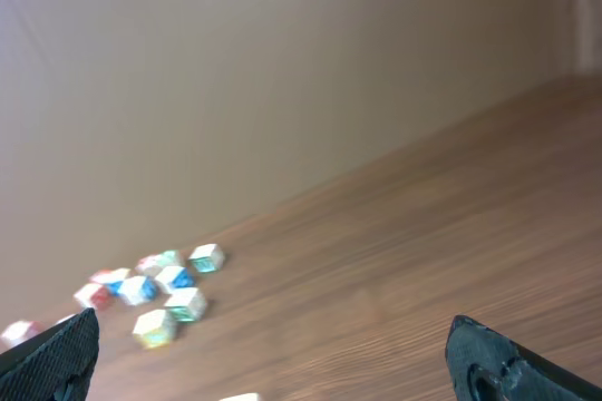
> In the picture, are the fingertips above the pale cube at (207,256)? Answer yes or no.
No
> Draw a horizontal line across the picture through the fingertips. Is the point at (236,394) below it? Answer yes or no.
Yes
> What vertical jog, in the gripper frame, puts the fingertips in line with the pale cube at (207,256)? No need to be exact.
Down by 22cm
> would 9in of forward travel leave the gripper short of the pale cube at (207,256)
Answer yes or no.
Yes
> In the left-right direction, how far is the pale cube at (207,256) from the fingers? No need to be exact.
Left by 10cm
